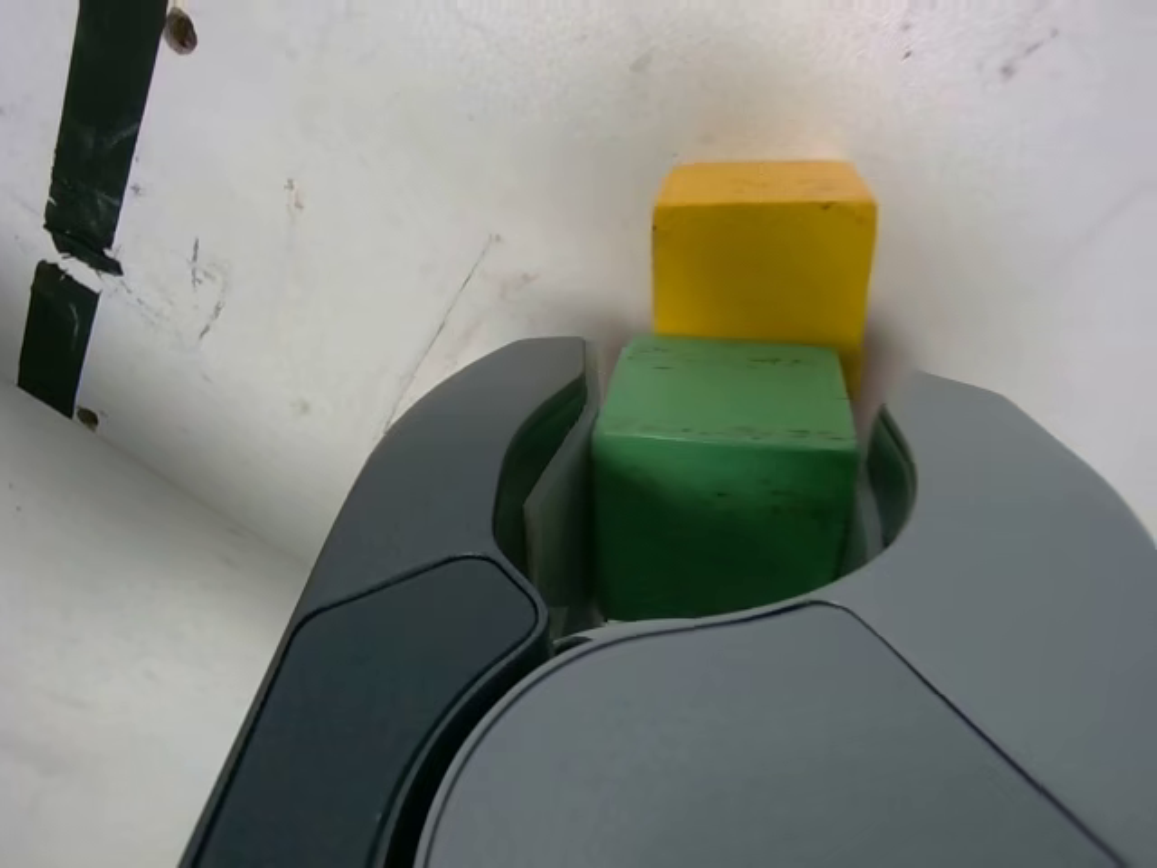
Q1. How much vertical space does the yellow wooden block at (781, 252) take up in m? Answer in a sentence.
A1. It stands 0.041 meters high.

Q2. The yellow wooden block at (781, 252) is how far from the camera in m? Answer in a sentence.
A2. It's 0.126 meters away.

